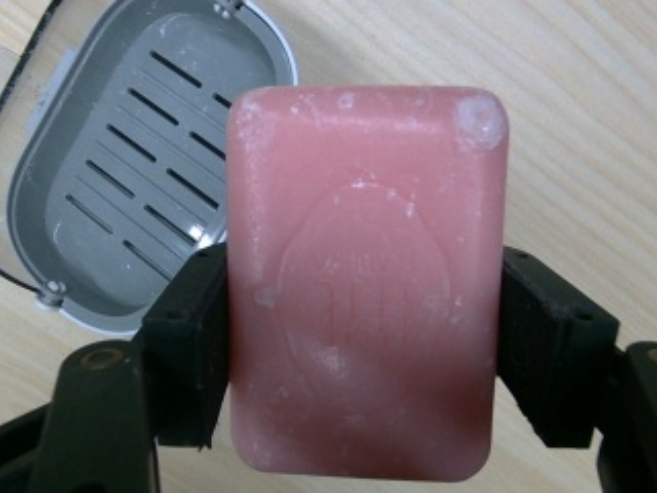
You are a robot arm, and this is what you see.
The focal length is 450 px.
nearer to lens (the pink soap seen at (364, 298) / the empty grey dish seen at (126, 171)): The pink soap.
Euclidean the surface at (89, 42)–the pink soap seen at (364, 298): 14.5 centimetres.
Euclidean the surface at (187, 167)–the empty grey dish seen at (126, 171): 2.5 centimetres.
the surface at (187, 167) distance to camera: 16.6 centimetres.
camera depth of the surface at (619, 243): 22.0 centimetres.
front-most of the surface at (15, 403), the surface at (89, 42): The surface at (89, 42).
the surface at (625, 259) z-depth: 22.1 centimetres.
